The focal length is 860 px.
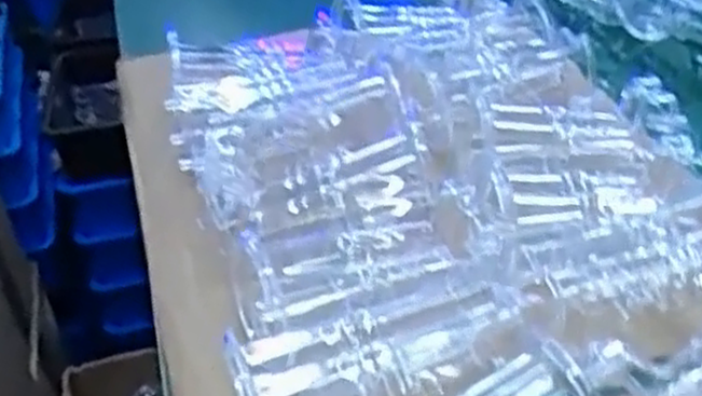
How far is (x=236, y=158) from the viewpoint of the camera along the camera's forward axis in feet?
1.84

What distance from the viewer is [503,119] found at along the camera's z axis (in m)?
0.54

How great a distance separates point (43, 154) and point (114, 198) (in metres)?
0.29

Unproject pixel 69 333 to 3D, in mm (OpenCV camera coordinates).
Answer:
(-414, 206, 1361)

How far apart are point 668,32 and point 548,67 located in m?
0.19

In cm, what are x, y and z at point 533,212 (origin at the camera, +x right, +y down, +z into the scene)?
(9.7, 0.7, 45.1)

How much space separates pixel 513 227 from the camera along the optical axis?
0.44 meters

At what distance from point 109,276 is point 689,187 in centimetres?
93.8

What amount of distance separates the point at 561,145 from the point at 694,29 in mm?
251

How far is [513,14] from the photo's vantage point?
2.221 feet

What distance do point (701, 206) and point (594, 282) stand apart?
7.4 centimetres

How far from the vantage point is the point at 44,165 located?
1351 mm

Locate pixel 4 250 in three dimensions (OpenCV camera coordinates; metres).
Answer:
(-0.450, 0.073, 1.225)

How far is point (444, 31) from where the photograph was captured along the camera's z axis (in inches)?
25.77

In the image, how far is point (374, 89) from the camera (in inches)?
22.93

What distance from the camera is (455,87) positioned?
0.58 metres

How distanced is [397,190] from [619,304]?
0.516 feet

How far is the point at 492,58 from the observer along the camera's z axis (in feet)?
2.00
